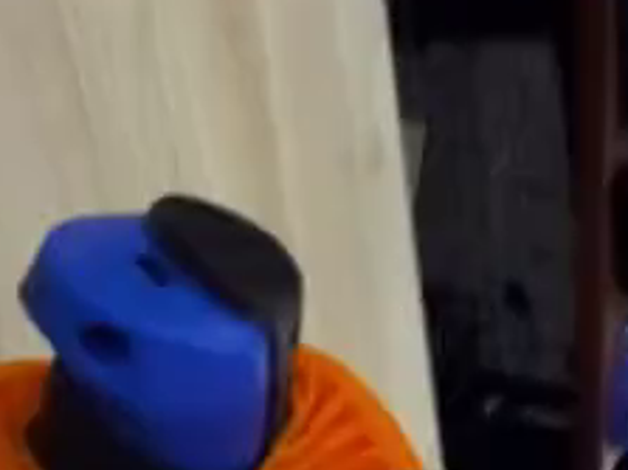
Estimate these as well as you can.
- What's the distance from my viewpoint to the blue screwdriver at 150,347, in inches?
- The depth is 5.4 inches.
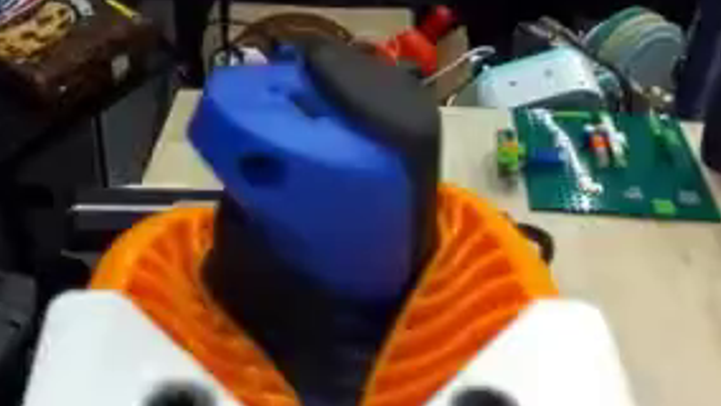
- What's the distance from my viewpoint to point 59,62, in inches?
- The depth is 33.6 inches.
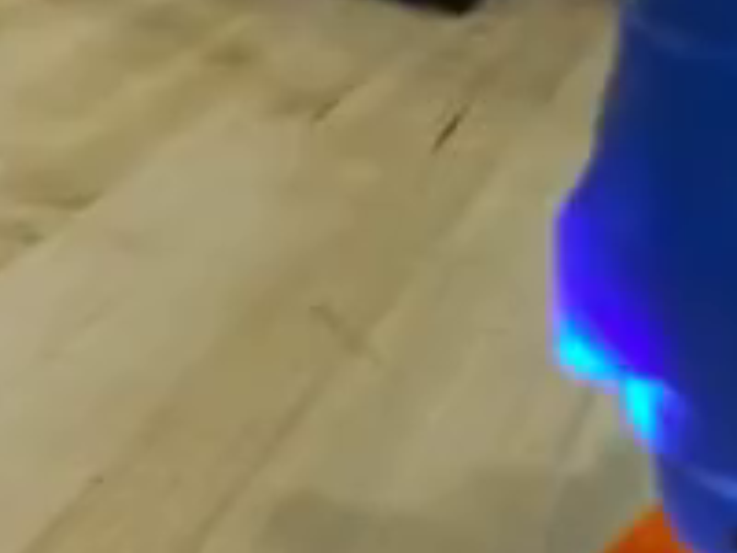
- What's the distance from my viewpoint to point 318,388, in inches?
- The depth is 18.7 inches.
